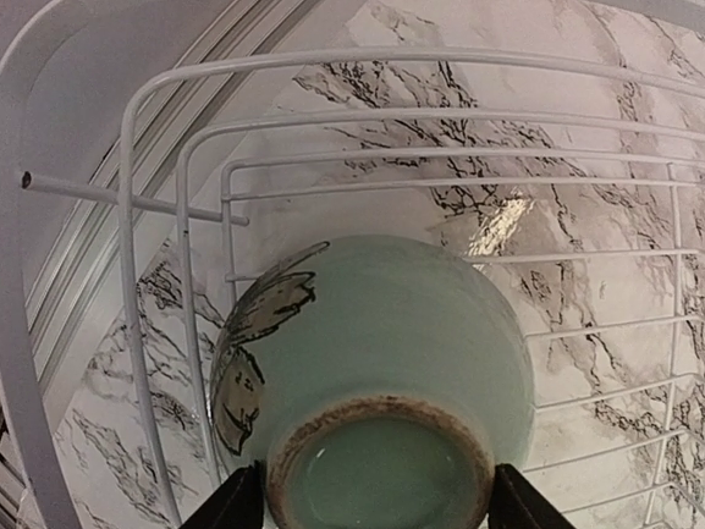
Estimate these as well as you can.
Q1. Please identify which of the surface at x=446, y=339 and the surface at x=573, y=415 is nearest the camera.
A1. surface at x=446, y=339

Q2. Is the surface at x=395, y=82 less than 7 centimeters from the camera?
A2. No.

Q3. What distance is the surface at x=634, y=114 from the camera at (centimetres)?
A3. 17.0

